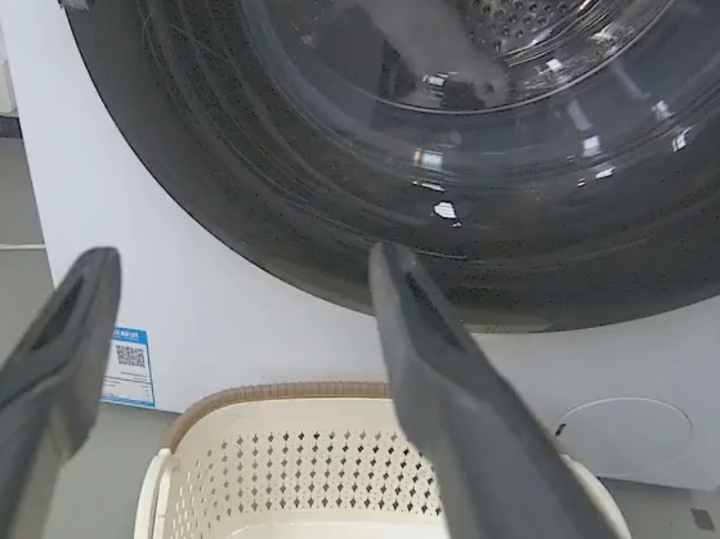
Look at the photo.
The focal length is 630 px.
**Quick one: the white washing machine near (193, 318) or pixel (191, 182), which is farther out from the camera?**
The white washing machine near (193, 318).

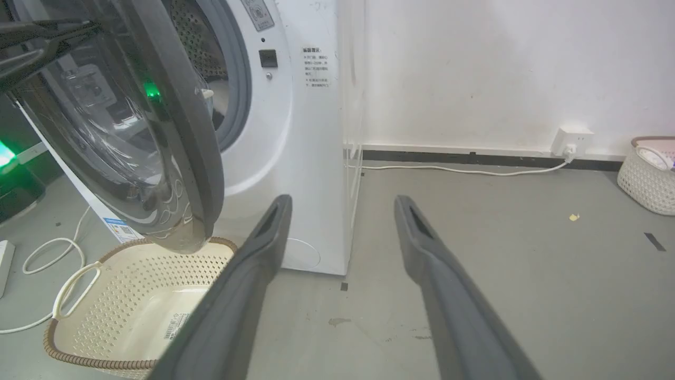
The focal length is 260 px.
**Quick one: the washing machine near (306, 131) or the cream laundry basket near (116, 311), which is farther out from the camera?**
The cream laundry basket.

